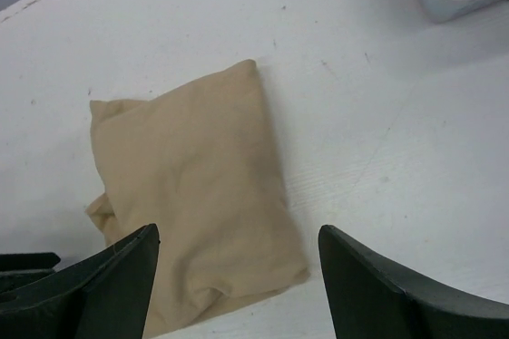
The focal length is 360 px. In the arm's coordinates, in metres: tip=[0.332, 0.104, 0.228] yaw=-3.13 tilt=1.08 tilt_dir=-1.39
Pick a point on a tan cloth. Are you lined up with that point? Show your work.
Tan cloth: at (186, 160)
Spot straight below the gripper: (300, 244)
Gap right in the picture ≈ -0.101 m
Gap up in the picture ≈ 0.077 m
Picture right, in the arm's axes = (cos(yaw), sin(yaw)) = (cos(-3.13), sin(-3.13)) = (-1.000, -0.012)
Picture up, in the arm's axes = (-sin(yaw), cos(yaw)) = (0.012, -1.000)
Move = gap right * picture right + gap up * picture up = -0.101 * (-1.000, -0.012) + 0.077 * (0.012, -1.000) = (0.102, -0.076) m
New position = tip + move = (0.332, 0.104) + (0.102, -0.076) = (0.434, 0.028) m
Distance to move = sqrt(0.102^2 + (-0.076)^2) = 0.127 m
Lined up (within 0.02 m)? 0.127 >= 0.02, so no
